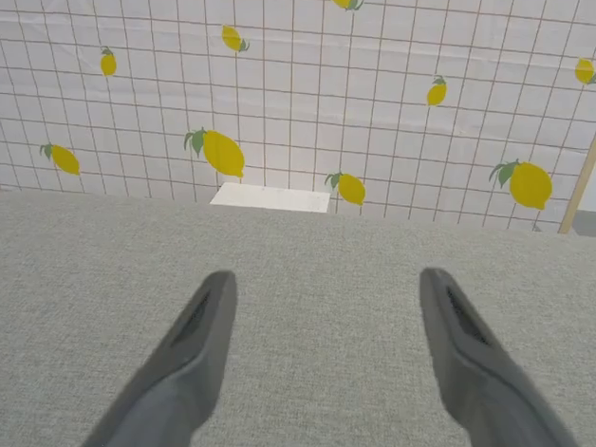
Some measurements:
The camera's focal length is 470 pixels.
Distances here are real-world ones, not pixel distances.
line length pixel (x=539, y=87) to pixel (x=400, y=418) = 68.4 centimetres.
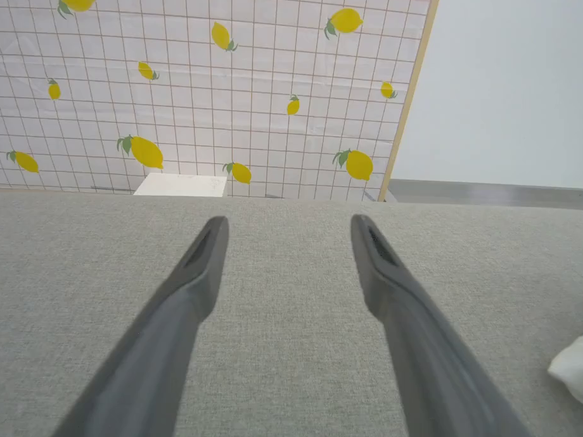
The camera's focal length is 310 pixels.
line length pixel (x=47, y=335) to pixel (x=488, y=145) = 117.4 centimetres.
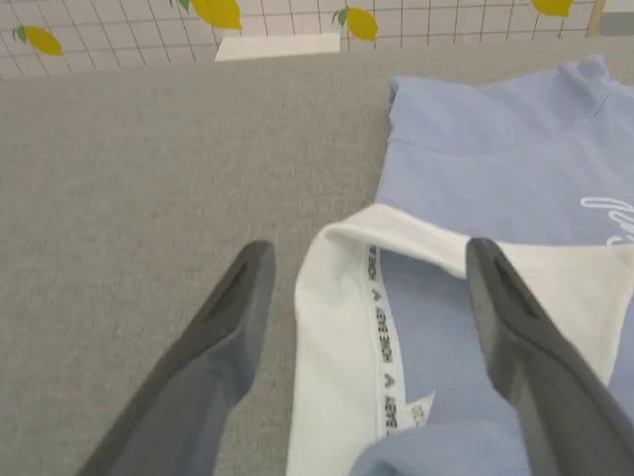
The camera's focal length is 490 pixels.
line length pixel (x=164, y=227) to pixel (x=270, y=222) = 5.7 centimetres.
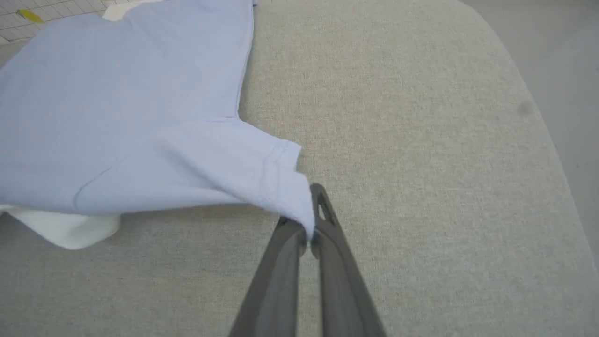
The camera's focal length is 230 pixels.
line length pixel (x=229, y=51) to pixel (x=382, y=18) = 19.4 centimetres.
